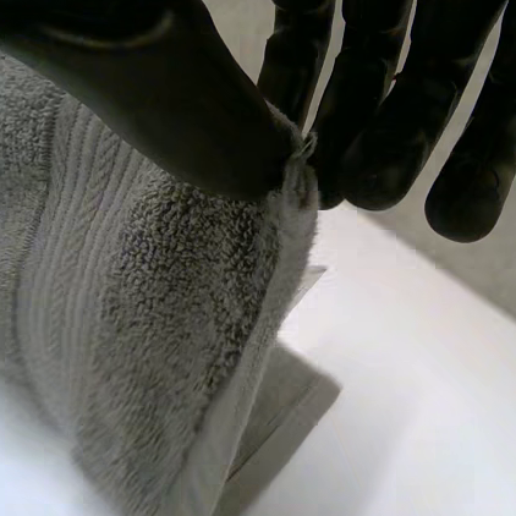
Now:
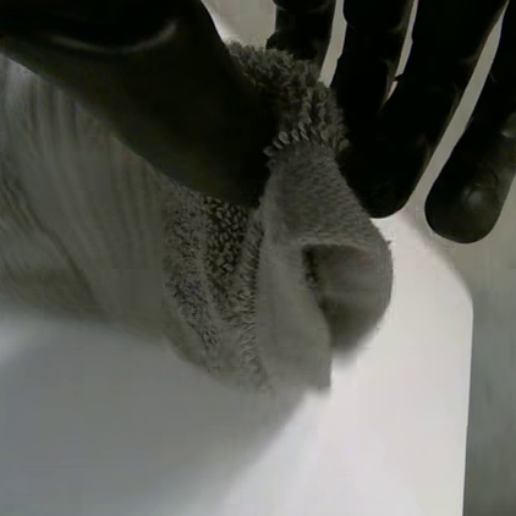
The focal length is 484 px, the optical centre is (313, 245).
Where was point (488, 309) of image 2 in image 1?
out of view
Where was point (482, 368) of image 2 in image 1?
out of view
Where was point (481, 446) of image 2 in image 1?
out of view
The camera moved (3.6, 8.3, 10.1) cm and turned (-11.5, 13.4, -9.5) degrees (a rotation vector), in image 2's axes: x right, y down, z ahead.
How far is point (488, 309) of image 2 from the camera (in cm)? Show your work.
Match in image 1: out of view, so can't triangulate
Depth ≈ 64.7 cm
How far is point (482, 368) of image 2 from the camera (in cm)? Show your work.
Match in image 1: out of view, so can't triangulate
Depth ≈ 68.4 cm
